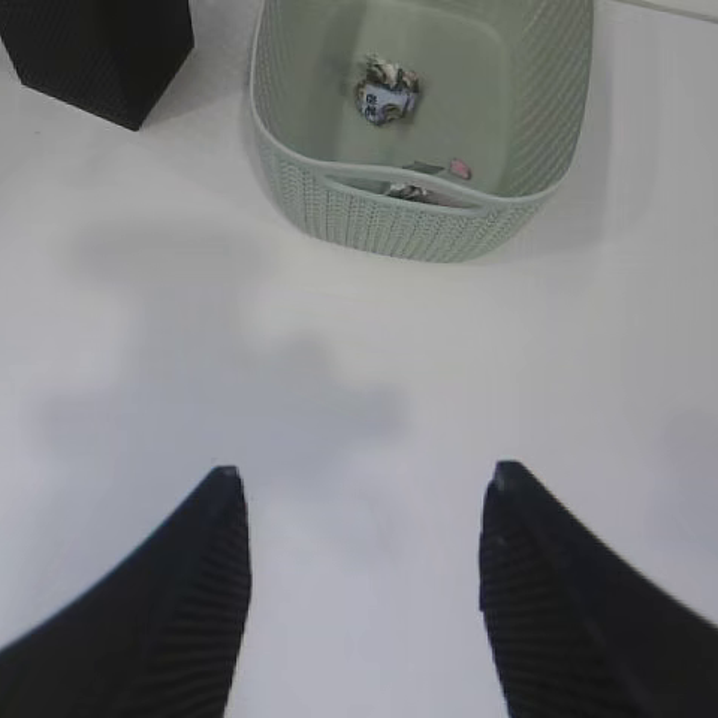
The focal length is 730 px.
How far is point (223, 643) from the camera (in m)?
0.10
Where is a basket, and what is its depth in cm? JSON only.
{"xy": [501, 66], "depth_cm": 45.3}
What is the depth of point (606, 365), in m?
0.39
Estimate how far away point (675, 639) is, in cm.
7.1
